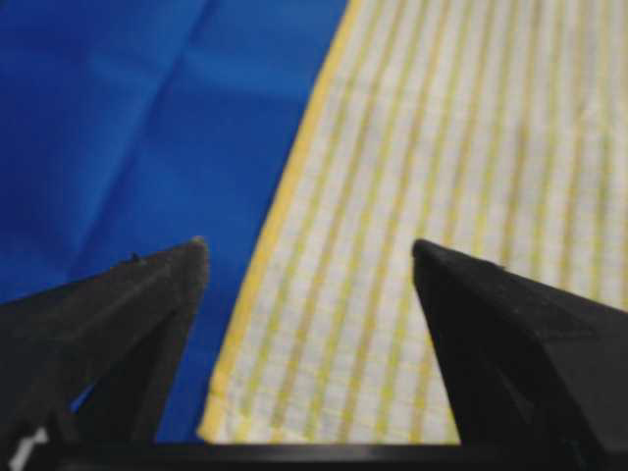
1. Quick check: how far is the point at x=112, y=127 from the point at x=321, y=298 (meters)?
0.151 m
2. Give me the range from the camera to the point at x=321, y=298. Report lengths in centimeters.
28.2 cm
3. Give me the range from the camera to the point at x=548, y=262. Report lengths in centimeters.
28.1 cm
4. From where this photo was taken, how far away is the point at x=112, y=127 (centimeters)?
33.7 cm
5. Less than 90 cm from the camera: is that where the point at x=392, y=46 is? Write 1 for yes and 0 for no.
1
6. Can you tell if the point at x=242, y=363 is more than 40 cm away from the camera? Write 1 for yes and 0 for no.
0
